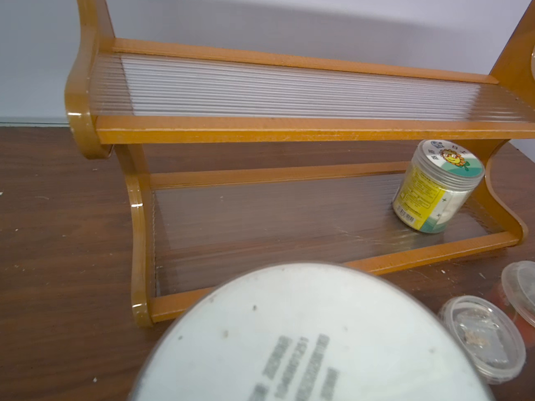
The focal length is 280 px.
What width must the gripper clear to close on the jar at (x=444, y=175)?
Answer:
About 7.7 centimetres.
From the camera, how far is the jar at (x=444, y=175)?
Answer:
About 31.8 centimetres.
